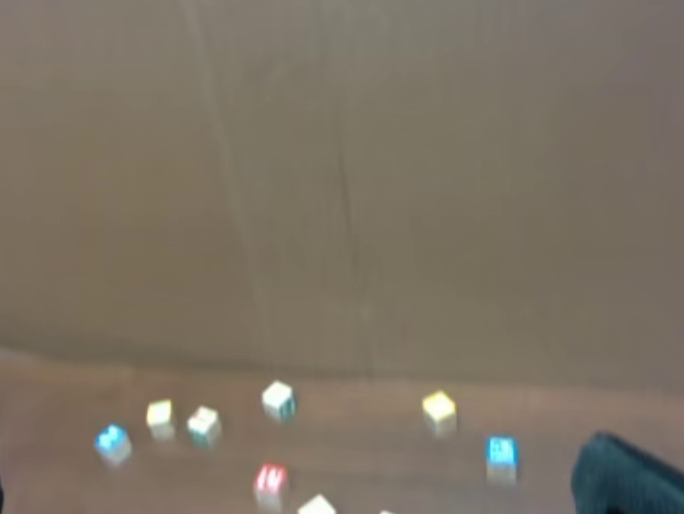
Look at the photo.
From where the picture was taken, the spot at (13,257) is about 89.1 cm away.
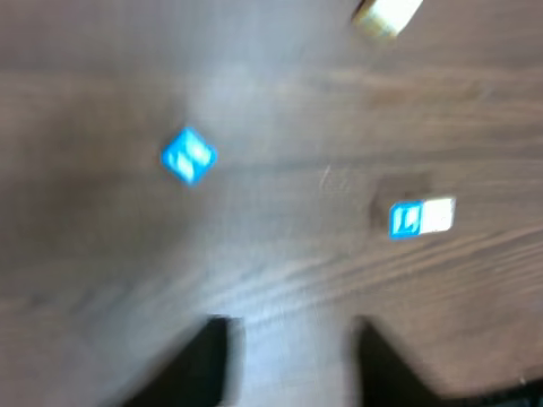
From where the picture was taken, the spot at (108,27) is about 25.6 cm away.
